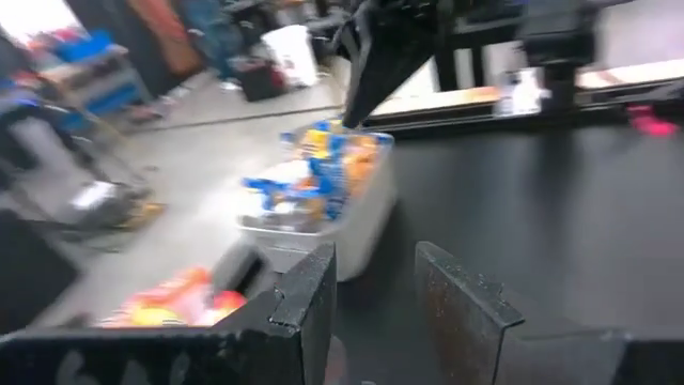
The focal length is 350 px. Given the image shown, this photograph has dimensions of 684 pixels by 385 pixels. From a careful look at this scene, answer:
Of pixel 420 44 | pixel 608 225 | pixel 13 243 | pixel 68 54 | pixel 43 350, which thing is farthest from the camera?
pixel 68 54

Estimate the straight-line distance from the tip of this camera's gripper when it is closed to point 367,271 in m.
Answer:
0.283

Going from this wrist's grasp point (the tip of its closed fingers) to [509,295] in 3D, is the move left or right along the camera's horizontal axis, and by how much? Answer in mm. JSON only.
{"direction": "right", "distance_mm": 23}

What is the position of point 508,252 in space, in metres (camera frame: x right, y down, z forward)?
(0.165, 0.057, 0.349)

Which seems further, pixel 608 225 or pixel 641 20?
pixel 641 20

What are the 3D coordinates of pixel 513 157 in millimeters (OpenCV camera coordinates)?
(228, -52, 467)

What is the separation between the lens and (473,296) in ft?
0.226

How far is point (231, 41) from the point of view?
426.6cm

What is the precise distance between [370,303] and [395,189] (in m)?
0.190

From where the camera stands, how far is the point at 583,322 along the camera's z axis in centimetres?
27.4

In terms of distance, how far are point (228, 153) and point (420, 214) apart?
2975 millimetres

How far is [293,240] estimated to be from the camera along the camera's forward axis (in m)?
0.351

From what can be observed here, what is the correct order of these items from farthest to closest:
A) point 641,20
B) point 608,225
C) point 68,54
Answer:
point 68,54 > point 641,20 > point 608,225

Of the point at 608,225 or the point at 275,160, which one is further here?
the point at 275,160

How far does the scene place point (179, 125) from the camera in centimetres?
437.3

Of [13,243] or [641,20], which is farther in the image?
[641,20]

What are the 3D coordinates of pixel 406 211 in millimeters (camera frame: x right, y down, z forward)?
(79, 19, 446)

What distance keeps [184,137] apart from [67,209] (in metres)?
1.383

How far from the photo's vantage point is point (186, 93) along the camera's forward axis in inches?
216.39

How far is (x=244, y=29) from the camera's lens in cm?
425.0

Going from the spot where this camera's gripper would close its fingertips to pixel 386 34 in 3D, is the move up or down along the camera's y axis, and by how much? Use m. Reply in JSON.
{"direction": "up", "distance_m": 0.124}

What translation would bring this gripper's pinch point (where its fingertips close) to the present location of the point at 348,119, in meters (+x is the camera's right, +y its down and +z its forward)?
(-0.007, -0.074, 0.138)

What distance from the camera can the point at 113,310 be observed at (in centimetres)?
184.1

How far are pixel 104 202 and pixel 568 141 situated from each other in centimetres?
329.6

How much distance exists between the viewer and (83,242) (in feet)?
8.467

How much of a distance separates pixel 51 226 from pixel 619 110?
3.513 metres

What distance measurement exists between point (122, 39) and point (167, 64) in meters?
0.662
